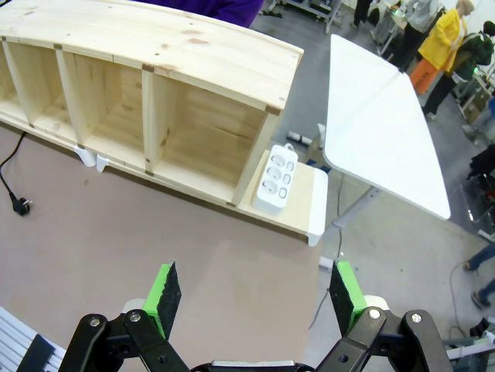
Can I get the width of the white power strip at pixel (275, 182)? approximately 7.1cm
